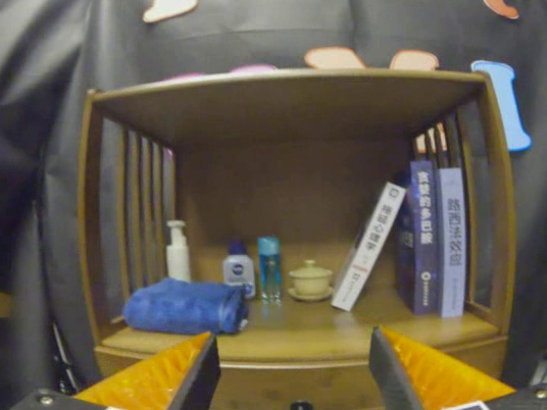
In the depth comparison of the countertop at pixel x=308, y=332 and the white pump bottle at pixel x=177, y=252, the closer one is the countertop.
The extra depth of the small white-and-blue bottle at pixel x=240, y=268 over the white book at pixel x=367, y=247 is 0.122 metres.
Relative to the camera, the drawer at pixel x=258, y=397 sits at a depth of 0.345 metres.
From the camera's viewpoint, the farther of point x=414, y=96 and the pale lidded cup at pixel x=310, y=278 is the pale lidded cup at pixel x=310, y=278.
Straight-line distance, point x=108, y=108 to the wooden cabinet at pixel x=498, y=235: 0.588 metres.
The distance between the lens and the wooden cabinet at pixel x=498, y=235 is 0.361 metres.
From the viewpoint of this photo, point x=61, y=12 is 0.686 metres away.
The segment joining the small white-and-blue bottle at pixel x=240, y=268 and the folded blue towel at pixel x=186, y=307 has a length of 0.221 metres.
